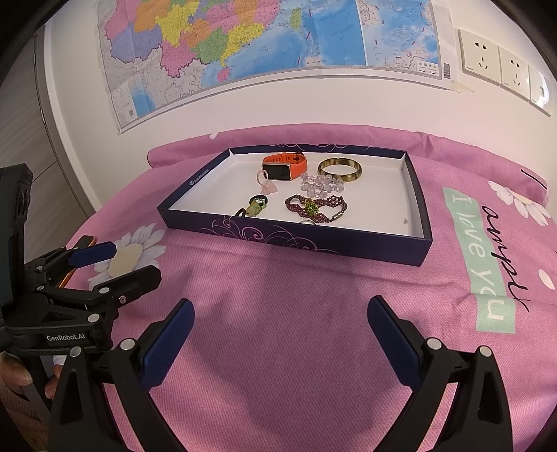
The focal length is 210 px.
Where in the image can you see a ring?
(306, 222)

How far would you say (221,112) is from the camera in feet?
1.311

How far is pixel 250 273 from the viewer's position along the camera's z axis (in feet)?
0.591

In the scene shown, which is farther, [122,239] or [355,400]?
[122,239]

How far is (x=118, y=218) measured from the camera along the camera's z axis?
31.3 cm

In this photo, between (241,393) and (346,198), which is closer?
(241,393)

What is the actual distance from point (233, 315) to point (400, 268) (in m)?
0.139

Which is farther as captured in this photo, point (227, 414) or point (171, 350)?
point (227, 414)

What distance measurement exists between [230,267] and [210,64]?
1.398 ft

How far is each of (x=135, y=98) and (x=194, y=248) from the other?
589 mm

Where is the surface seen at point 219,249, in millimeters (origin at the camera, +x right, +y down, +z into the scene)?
(-60, 9, 208)

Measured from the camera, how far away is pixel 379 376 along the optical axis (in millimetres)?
101

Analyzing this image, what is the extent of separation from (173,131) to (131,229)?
34.9cm

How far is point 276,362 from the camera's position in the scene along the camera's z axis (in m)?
0.122

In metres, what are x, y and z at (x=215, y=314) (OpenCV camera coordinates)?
(-0.050, 0.058, 0.155)

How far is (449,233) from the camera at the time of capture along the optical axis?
0.168 metres

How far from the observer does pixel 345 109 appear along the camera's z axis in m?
0.314

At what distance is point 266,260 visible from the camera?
189 millimetres
